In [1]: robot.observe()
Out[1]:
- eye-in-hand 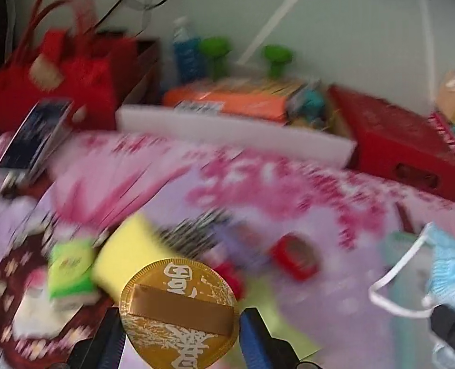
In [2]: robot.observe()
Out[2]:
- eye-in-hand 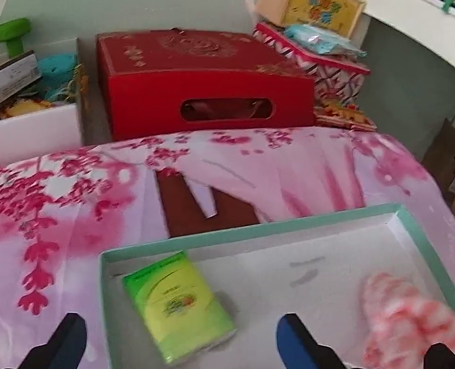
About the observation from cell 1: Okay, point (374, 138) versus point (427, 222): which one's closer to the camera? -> Point (427, 222)
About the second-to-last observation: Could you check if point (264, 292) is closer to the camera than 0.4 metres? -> Yes
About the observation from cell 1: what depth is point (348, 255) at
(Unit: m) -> Approx. 0.343 metres
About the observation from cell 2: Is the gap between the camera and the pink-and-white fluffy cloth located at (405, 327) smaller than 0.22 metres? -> Yes
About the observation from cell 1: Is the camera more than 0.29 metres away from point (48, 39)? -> Yes
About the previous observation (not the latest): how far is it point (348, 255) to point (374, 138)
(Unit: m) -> Approx. 0.296 metres
